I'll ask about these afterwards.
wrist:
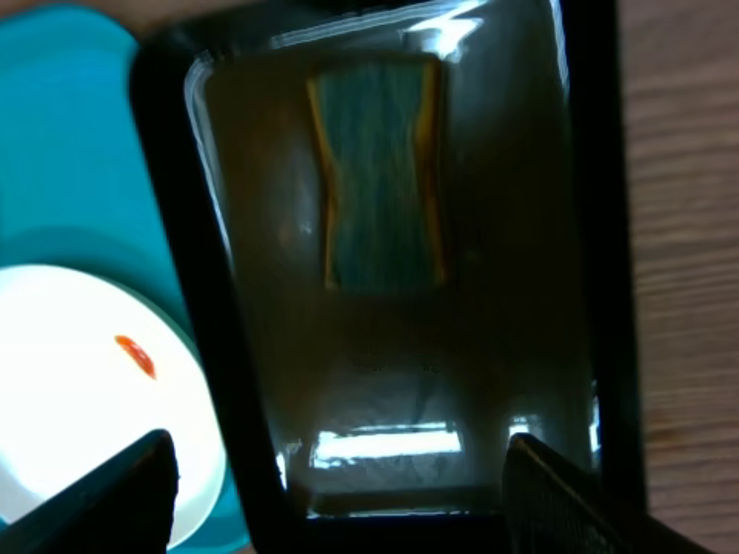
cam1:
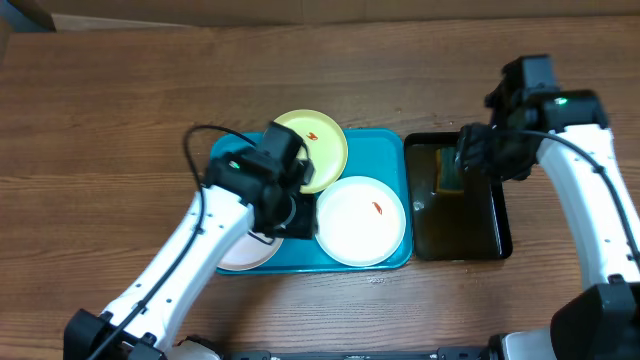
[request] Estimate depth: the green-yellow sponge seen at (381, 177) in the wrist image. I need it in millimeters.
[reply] Approximately 233 mm
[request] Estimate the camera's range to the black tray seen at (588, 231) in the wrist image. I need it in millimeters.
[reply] Approximately 231 mm
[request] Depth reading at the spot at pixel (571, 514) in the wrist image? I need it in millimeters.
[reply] Approximately 69 mm
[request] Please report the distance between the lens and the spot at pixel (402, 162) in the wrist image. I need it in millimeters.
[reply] Approximately 230 mm
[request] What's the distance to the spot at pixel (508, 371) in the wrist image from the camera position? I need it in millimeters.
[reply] Approximately 253 mm
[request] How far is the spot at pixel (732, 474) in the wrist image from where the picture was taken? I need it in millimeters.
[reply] Approximately 256 mm
